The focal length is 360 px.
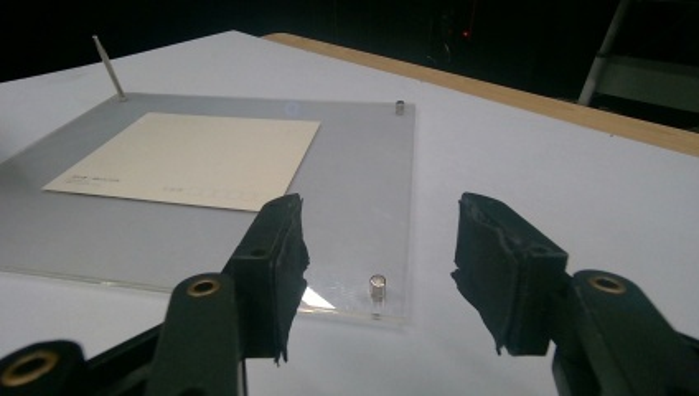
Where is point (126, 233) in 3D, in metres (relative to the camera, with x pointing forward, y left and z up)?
(0.226, 0.141, -0.023)

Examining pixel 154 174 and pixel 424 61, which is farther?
pixel 424 61

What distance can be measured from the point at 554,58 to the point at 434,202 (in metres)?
1.689

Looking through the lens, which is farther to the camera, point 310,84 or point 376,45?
point 376,45

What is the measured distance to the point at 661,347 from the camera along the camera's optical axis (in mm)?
51

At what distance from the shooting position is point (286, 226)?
0.273 feet

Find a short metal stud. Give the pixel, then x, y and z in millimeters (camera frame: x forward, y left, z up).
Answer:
(378, 289), at (186, -15, -48)

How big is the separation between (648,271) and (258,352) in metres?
0.222

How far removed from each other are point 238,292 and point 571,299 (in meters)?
0.061

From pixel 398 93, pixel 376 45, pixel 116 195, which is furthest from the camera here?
pixel 376 45

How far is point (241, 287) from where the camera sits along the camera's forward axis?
71 mm

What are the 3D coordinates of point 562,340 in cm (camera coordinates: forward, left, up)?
(6.6, -4.0, -2.6)

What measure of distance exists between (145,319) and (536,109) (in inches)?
16.44

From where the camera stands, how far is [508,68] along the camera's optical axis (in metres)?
1.661

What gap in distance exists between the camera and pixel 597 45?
1426 millimetres

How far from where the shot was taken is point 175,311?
62mm

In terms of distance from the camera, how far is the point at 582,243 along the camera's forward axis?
215mm

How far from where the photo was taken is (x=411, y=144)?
1.015ft
